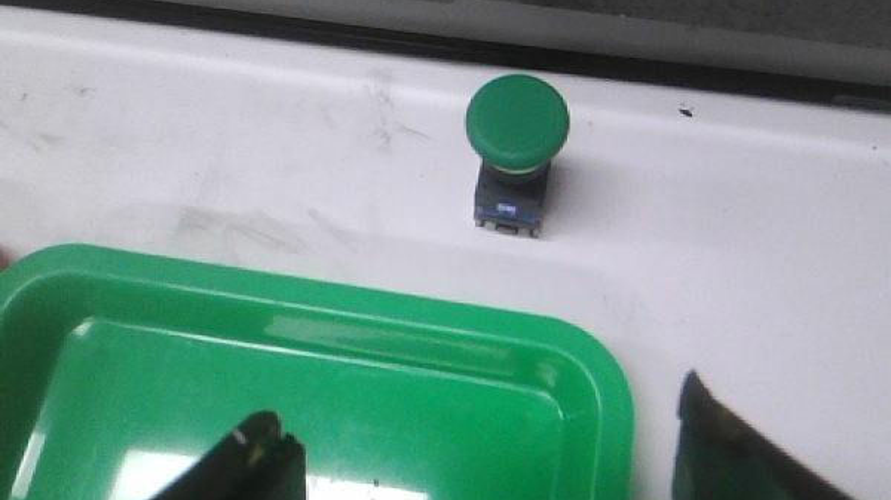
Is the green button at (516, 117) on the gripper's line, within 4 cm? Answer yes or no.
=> Yes
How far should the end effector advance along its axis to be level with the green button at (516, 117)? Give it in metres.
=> About 0.166 m, forward only.
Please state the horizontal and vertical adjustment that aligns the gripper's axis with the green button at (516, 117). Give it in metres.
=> Move the gripper 0.012 m right and 0.027 m up.
